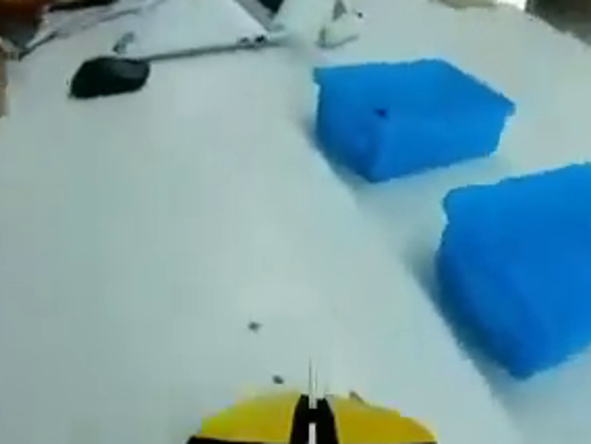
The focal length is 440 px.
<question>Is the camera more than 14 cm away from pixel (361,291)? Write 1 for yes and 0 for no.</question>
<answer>1</answer>
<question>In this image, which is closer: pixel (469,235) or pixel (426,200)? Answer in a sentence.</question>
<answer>Pixel (469,235) is closer.</answer>
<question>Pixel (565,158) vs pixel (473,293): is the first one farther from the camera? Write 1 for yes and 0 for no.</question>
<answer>1</answer>
